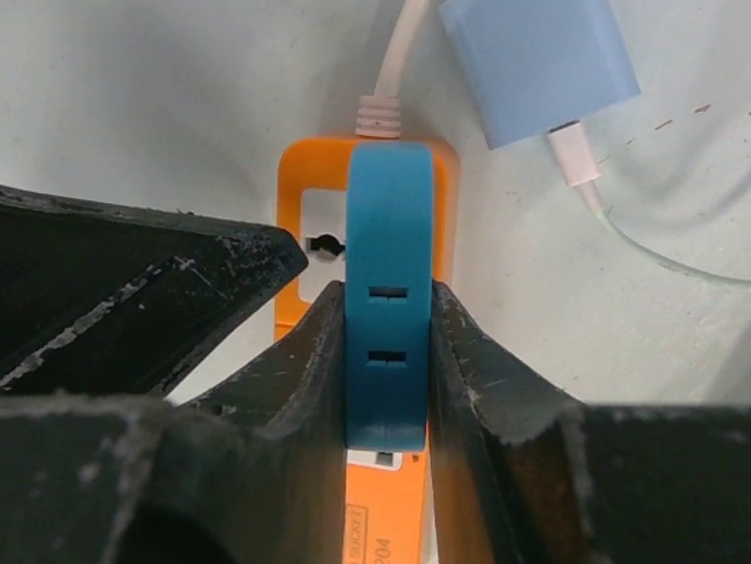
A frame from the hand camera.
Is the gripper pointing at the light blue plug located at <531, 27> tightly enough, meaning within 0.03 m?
No

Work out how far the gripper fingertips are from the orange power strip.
approx 0.074 m

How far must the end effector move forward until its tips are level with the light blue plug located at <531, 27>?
Something like 0.057 m.

